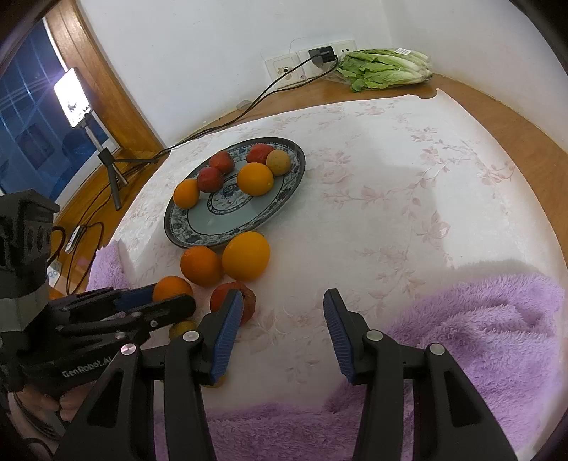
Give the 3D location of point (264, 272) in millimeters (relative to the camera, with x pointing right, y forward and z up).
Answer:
(-16, 172, -27)

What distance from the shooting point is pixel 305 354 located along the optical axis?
0.411 feet

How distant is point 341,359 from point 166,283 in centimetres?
13.9

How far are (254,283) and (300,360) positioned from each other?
70mm

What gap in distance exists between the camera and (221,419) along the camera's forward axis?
3.65 inches

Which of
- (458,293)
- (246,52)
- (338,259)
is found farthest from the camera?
(246,52)

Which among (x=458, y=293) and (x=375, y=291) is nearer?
(x=458, y=293)

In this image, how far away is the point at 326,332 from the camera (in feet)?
0.42

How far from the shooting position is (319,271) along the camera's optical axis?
15.8cm

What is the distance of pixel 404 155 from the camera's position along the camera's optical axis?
0.636 ft

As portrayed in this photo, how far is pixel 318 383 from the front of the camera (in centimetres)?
11.1

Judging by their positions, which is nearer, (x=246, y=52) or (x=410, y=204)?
(x=410, y=204)

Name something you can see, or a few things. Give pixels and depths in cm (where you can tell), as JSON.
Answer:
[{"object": "red fruit", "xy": [220, 299]}, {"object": "tripod", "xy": [106, 157], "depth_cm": 36.8}]

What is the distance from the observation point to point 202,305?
171mm

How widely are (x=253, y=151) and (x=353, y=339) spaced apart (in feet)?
0.70

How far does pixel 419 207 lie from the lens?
156 mm

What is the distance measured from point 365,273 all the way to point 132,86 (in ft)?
2.01

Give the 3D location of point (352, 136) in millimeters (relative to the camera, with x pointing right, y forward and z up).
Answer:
(84, 242, 127)
